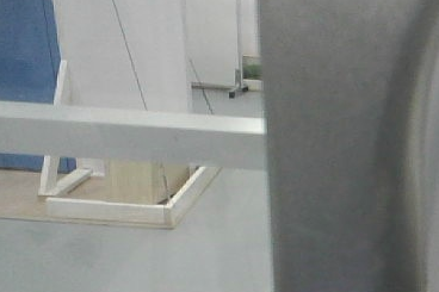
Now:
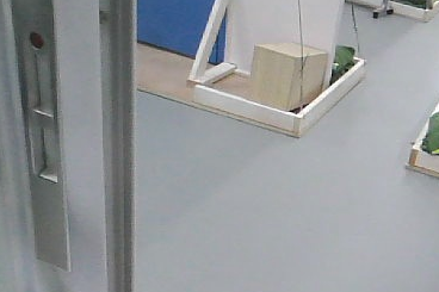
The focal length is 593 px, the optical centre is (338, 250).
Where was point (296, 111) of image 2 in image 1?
[164, 202]
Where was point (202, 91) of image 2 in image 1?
[56, 203]
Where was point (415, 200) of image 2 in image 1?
hidden
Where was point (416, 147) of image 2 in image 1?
hidden
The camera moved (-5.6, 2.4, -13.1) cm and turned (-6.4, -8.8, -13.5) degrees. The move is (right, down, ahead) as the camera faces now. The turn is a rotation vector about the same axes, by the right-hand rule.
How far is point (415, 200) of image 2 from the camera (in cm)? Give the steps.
Same point in image 1: hidden, so can't triangulate
Estimated depth ≈ 230.1 cm
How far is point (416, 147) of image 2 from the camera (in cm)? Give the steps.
Same point in image 1: hidden, so can't triangulate
Estimated depth ≈ 254.0 cm
